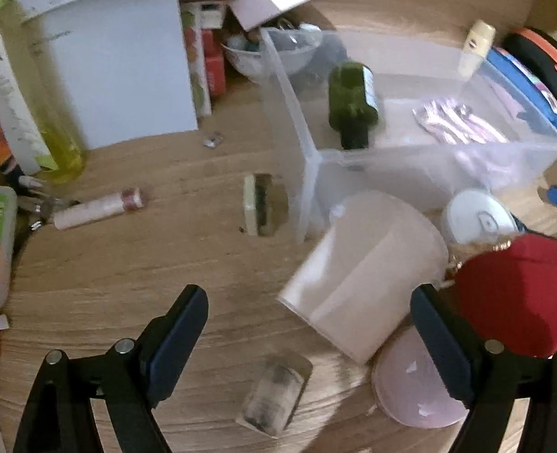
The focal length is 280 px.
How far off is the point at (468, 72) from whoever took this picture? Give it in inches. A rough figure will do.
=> 9 inches
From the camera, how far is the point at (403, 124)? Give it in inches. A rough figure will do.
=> 10 inches
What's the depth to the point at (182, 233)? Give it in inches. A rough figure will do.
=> 7 inches
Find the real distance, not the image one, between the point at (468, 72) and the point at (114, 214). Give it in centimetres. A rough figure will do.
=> 39 centimetres
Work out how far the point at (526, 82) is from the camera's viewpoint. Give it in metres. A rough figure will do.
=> 0.23 metres
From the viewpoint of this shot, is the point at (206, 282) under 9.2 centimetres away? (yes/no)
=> no
